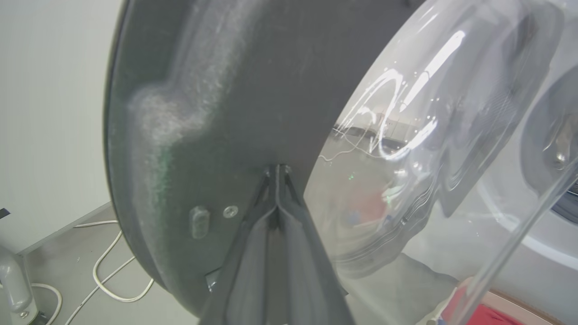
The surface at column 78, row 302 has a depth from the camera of 20.9 in.
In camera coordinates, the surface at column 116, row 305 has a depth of 21.2 in.
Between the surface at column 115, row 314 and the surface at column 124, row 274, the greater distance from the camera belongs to the surface at column 124, row 274.
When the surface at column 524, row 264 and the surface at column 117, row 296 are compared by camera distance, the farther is the surface at column 117, row 296.
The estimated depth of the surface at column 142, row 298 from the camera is 21.9 in.
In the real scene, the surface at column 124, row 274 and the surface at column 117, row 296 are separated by 2.3 in, point to point.
